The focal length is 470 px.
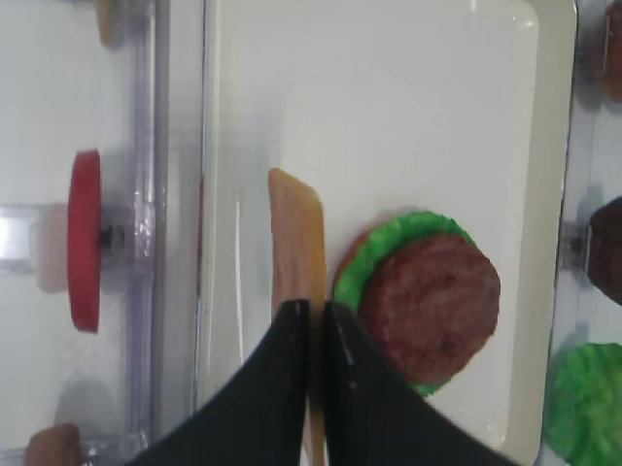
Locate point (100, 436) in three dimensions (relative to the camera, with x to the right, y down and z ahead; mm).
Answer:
(-114, 122, 260)

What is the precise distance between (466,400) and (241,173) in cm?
23.1

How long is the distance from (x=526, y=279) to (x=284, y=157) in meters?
0.20

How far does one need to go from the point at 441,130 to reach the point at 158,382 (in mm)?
237

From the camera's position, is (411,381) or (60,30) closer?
(60,30)

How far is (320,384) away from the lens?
4.26 inches

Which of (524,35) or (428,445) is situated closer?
(428,445)

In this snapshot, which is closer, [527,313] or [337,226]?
[337,226]

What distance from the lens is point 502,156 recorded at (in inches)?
13.52

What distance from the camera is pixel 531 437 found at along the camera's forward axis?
35.5 centimetres

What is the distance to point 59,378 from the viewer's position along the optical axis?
9.82 inches

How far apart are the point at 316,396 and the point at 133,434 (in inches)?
7.89

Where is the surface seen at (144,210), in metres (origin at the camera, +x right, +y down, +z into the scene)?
(-0.090, -0.001, 0.257)

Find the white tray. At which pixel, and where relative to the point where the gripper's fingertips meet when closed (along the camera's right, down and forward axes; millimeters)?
(389,87), offset (49, -108, 190)

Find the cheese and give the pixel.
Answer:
(296,234)

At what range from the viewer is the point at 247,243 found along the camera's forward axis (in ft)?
0.93

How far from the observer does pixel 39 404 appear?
246 millimetres

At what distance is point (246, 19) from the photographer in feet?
0.91

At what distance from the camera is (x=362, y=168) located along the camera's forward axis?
30.7 cm
